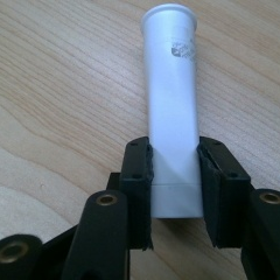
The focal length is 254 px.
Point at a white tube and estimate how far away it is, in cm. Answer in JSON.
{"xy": [171, 92], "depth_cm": 8.6}
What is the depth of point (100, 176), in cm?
11.2
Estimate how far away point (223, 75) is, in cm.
12.7
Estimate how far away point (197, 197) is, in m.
0.081
